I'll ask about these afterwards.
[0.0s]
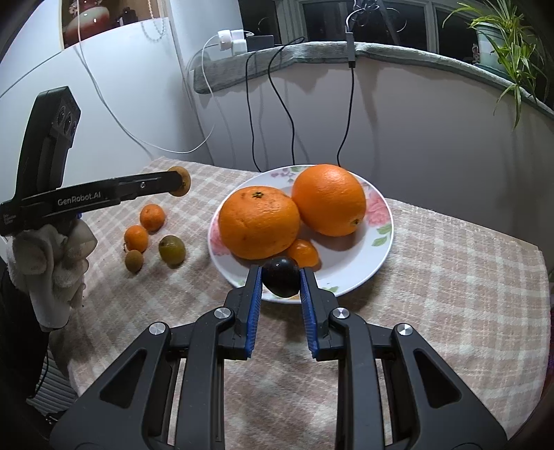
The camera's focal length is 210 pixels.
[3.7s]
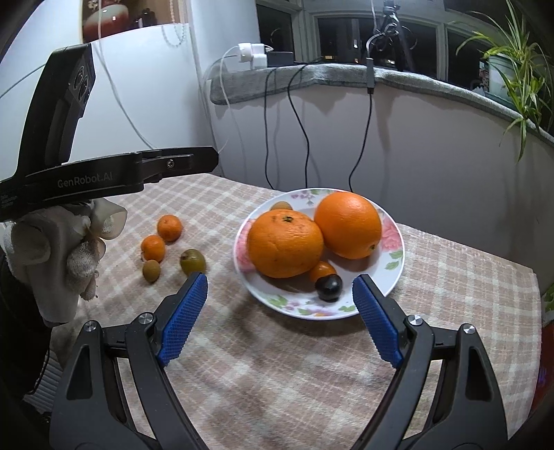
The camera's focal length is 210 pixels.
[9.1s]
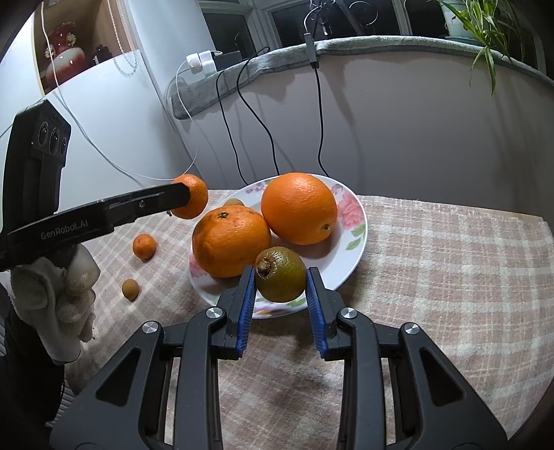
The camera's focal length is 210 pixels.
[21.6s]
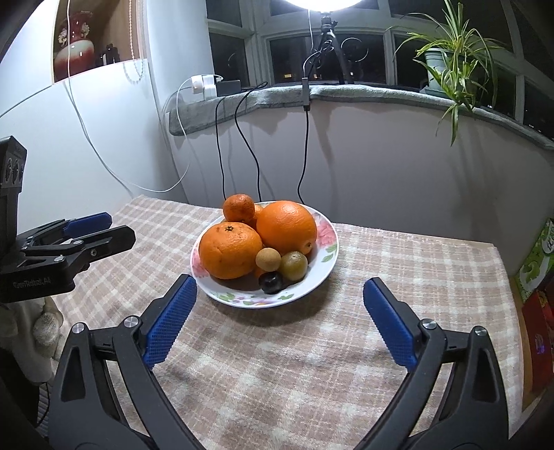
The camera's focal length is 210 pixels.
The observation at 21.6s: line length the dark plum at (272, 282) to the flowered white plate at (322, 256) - 6.7 centimeters
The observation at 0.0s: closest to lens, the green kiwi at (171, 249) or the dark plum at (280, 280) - The dark plum
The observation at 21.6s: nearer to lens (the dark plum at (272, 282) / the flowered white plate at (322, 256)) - The dark plum
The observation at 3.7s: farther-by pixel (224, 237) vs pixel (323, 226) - 7.4 centimeters
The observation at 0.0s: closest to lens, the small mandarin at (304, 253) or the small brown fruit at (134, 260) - The small mandarin
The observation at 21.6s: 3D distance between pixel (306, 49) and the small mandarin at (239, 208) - 113.8 centimeters
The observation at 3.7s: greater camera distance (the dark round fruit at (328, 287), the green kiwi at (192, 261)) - The green kiwi
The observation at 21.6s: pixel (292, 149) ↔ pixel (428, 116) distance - 30.6 centimeters
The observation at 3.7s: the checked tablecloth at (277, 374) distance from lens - 14.3 centimeters
